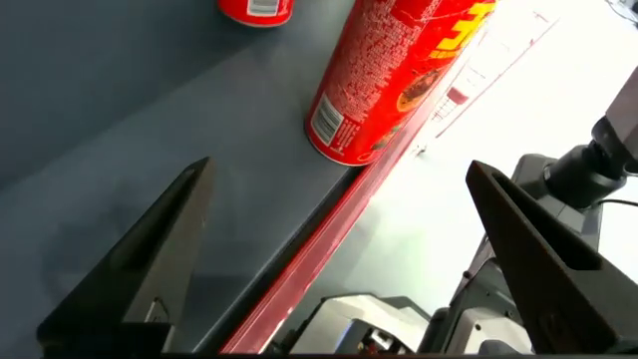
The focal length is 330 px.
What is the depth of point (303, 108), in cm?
26.2
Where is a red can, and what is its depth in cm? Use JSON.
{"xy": [406, 36], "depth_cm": 16.1}
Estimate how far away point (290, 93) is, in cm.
26.6
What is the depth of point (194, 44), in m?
0.264
